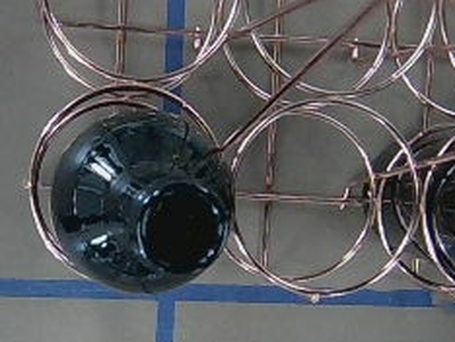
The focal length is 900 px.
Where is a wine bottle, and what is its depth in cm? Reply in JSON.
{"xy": [179, 205], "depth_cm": 24.4}
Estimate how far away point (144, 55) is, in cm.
49.3
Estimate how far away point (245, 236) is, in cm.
50.1
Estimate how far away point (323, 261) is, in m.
0.505
